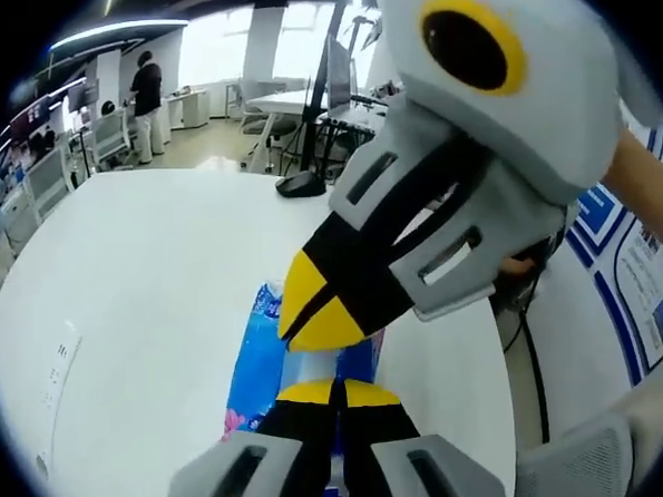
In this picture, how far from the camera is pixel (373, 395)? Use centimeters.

Around 8 cm.

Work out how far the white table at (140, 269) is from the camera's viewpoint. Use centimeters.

It's about 26 cm away.

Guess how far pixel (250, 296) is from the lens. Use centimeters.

26 cm or so.

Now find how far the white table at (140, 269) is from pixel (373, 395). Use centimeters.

35 cm or so.

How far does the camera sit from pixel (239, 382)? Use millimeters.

Close to 111 mm.

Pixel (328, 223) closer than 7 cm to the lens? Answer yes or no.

No.

